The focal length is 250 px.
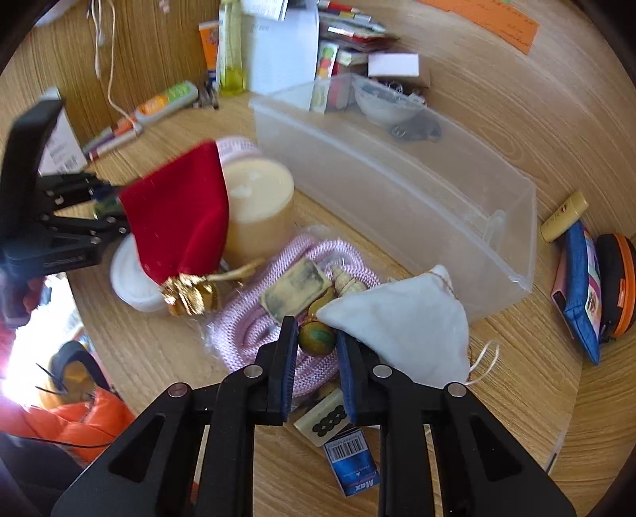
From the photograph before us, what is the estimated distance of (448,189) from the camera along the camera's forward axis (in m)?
0.256

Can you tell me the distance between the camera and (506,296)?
126mm

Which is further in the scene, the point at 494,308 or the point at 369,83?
the point at 369,83

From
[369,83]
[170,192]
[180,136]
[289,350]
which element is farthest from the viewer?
[180,136]

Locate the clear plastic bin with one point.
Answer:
[397, 174]

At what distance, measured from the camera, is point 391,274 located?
19.4 cm

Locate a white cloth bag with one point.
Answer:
[413,321]

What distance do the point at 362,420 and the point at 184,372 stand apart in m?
0.132

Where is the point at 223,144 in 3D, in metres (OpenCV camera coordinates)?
(-0.068, -0.091, 0.161)

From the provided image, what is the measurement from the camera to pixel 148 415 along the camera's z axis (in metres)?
0.051

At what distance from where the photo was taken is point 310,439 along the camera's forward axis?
0.370ft

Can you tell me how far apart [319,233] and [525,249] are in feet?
0.585

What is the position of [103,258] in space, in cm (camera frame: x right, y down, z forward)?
(-19.9, -0.6, 17.0)

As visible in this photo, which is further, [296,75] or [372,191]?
[296,75]

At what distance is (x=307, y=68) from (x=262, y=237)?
274 mm

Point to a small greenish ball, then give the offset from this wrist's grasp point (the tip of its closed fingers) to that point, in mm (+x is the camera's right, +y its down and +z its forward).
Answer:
(316, 338), offset (0, -2, -19)

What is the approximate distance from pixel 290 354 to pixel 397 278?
131mm

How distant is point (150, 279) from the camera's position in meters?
0.139

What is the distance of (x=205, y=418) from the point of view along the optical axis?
0.064m

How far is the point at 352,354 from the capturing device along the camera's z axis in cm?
8.9

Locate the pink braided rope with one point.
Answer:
(230,336)
